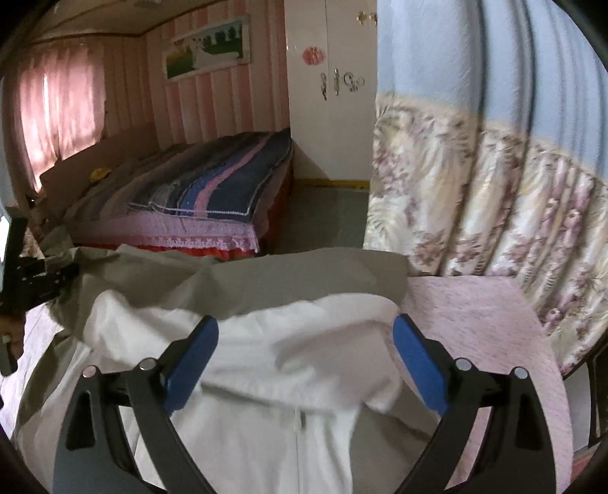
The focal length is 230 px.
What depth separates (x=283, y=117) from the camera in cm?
252.6

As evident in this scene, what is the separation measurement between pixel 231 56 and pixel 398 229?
306.7 cm

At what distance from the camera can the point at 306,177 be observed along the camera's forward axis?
7.823ft

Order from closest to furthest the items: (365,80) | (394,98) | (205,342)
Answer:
(205,342) → (394,98) → (365,80)

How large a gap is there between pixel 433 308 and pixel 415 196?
0.478ft

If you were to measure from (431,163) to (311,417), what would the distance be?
0.948ft

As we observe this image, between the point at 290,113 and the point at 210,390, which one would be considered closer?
the point at 210,390

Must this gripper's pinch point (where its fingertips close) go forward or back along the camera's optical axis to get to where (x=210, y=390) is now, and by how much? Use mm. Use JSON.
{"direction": "forward", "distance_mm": 48}

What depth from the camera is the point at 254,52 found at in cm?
201.0

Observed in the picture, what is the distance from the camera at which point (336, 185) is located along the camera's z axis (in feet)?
7.84

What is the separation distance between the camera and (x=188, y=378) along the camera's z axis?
72 mm

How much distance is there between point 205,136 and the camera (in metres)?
2.71

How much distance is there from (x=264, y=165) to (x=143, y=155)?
2.37 meters

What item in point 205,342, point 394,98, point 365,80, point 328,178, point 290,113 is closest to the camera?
point 205,342

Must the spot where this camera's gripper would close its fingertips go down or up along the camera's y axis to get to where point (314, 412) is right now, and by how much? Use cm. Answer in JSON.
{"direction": "down", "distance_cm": 10.5}

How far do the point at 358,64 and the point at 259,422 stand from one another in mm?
2435

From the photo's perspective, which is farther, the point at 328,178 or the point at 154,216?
the point at 328,178

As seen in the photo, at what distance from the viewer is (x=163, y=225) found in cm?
119.3

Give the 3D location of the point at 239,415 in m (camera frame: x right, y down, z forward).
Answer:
(-0.058, 0.148, 0.163)

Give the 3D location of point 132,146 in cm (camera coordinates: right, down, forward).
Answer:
(-230.5, -137.1, 227.6)

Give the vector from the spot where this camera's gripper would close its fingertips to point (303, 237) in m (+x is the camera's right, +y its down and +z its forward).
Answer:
(-0.015, -0.122, 1.542)

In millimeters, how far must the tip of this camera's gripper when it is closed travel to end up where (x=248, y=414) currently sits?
126

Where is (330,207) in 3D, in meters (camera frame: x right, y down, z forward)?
(0.219, -0.368, 2.021)

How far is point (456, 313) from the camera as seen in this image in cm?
24.7

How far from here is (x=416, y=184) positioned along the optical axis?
0.27 meters

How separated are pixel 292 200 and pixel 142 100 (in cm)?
283.8

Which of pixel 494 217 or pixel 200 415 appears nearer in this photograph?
pixel 200 415
